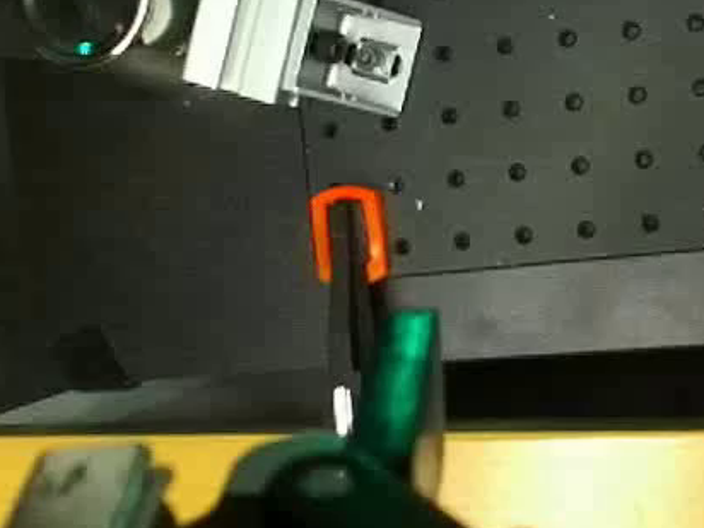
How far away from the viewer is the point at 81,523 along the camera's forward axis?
11.2 centimetres

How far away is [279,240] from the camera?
0.46 metres

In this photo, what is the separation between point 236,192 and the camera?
1.514 ft

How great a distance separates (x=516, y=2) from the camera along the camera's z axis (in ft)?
1.35

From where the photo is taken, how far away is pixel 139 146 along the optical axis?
474 millimetres

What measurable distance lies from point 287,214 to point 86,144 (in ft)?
0.27

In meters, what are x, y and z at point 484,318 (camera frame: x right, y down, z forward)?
(0.045, 0.019, 0.425)

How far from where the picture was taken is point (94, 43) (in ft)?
1.36

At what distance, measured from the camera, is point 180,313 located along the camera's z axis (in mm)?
474

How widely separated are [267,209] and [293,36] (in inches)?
2.67

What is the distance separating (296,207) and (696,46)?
151 millimetres

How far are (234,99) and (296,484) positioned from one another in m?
0.35

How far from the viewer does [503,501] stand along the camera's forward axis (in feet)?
1.50

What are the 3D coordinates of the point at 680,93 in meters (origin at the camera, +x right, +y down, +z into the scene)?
(0.106, -0.056, 0.395)

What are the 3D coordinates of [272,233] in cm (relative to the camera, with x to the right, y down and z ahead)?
(-2.7, -1.1, 45.8)

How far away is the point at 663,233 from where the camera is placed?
1.311 feet

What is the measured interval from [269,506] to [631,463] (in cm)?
34.5
